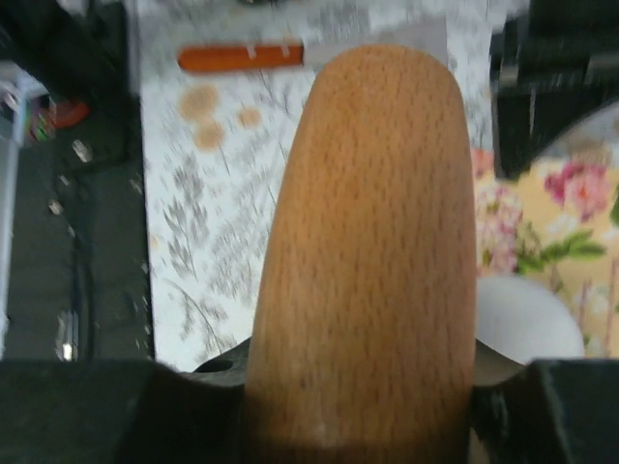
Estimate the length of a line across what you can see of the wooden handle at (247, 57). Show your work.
Real size ≈ 11.4 cm
Edges: (178, 60), (303, 56)
Size in the image = √((303 - 178)² + (60 - 56)²) = 125 px
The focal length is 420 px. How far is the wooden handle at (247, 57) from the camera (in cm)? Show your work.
Depth = focal length × real size / size in the image = 420 × 11.4 / 125 = 38.3 cm
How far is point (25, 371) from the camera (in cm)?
3.3
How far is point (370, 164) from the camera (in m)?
0.061
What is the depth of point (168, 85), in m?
0.391
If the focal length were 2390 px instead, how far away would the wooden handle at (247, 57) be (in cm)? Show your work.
Depth = focal length × real size / size in the image = 2390 × 11.4 / 125 = 218.0 cm
